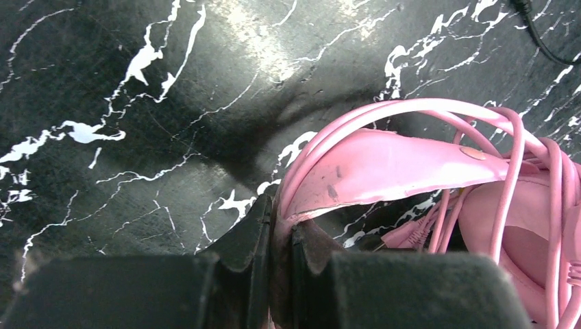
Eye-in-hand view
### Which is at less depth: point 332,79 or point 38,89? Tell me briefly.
Of point 332,79 and point 38,89, the one in front from the camera's view is point 38,89.

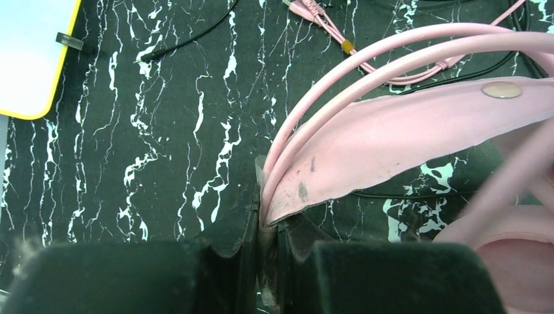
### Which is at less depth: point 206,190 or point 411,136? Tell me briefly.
Of point 206,190 and point 411,136, the one in front from the camera's view is point 411,136.

